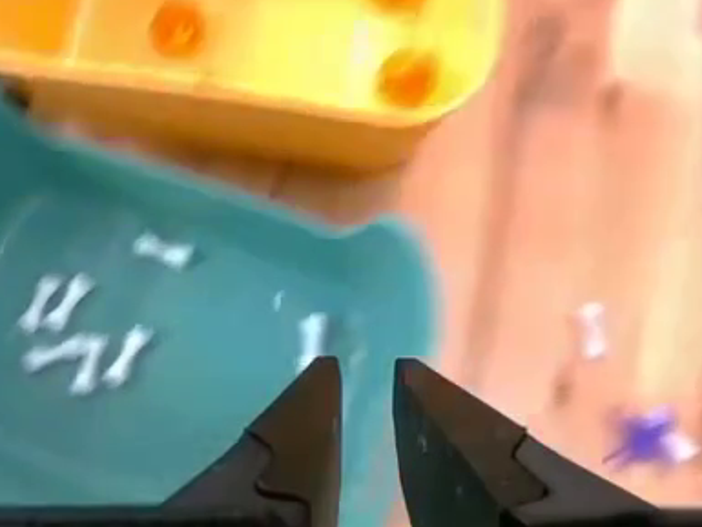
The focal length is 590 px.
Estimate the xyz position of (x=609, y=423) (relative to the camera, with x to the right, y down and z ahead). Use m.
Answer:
(0.114, 0.071, 0.265)

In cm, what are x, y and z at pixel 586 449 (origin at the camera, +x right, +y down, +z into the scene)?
(10.3, 8.2, 26.2)

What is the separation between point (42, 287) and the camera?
0.252 meters

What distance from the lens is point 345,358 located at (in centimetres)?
25.7

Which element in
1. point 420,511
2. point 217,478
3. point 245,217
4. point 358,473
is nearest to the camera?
point 217,478

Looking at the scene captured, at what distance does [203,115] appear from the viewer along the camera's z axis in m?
0.225

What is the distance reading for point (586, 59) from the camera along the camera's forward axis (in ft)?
1.004

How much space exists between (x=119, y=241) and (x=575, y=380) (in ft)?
0.703

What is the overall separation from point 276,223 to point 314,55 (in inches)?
4.25

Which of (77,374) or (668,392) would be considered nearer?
(77,374)

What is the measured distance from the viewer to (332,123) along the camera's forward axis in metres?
0.211

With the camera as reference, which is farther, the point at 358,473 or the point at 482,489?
the point at 358,473

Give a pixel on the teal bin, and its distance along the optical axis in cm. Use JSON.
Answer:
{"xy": [0, 312], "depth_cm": 24.9}

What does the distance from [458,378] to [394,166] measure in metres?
0.103

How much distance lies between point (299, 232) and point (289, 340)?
5.4cm

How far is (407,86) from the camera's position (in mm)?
287

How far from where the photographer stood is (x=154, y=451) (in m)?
0.243

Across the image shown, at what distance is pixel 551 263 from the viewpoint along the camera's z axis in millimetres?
280
